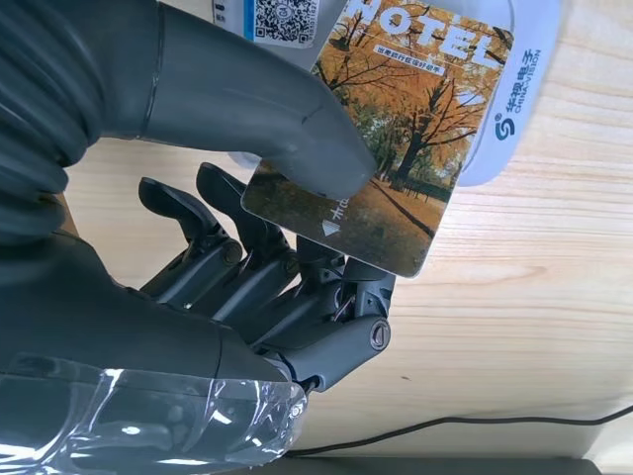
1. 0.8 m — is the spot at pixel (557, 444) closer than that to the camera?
Yes.
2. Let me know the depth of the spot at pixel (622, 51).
About 0.171 m.
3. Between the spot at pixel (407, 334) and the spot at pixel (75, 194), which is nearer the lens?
The spot at pixel (75, 194).
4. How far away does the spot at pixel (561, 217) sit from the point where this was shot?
About 0.223 m.
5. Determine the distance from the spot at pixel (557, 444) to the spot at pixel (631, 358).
About 0.125 m.
